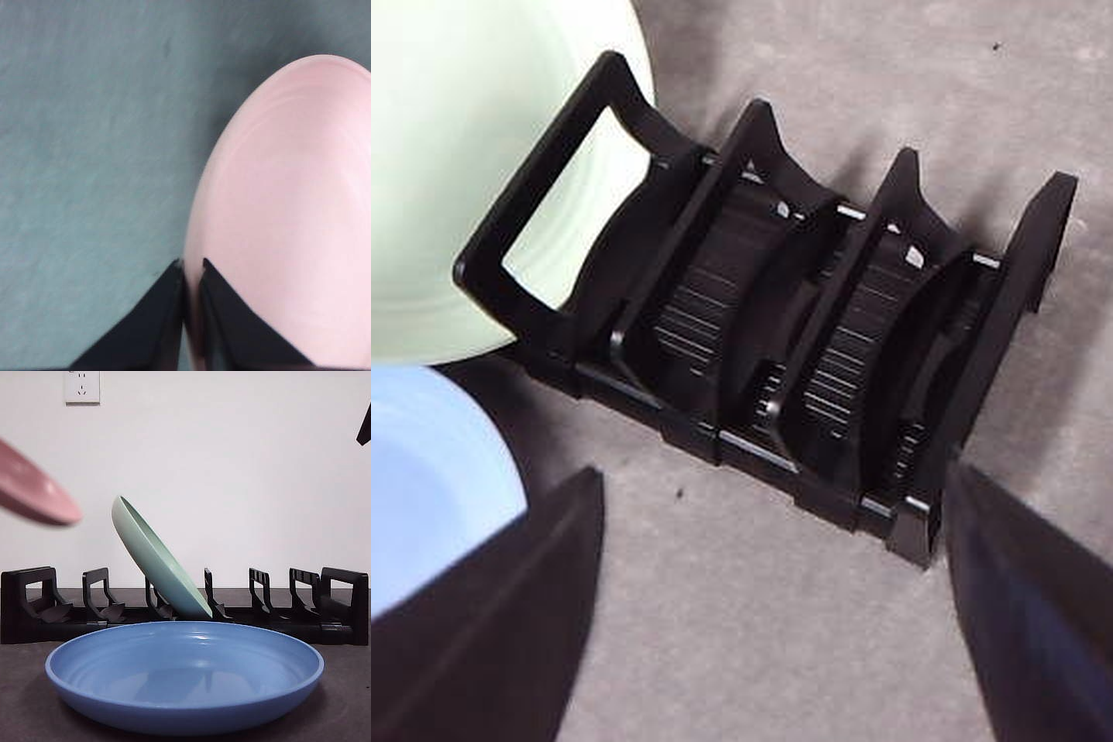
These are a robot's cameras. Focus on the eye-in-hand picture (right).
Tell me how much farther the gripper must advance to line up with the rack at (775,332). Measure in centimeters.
20.7 cm
